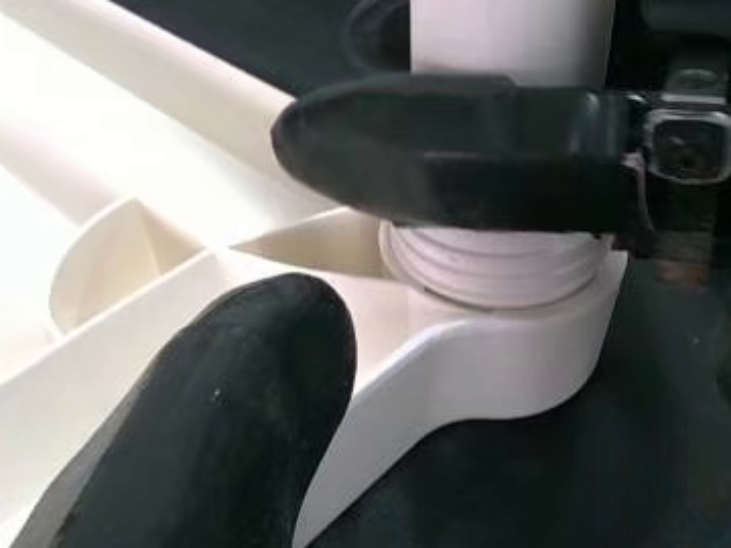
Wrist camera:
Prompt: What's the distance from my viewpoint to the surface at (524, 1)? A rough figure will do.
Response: Roughly 12cm.

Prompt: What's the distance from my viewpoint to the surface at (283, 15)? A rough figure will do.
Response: Roughly 30cm.

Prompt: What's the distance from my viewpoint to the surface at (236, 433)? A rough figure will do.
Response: Roughly 7cm.

